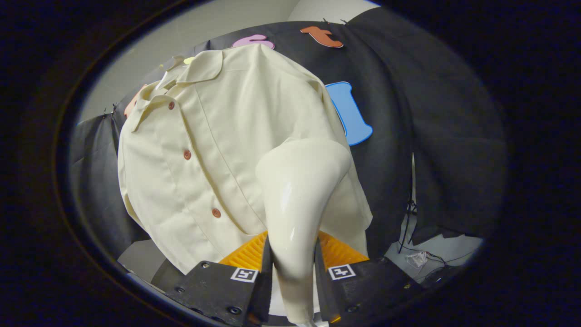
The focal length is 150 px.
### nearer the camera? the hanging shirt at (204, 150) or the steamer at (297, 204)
The steamer.

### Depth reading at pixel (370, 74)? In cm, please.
Roughly 49.8 cm.

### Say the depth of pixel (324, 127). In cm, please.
Roughly 21.7 cm.

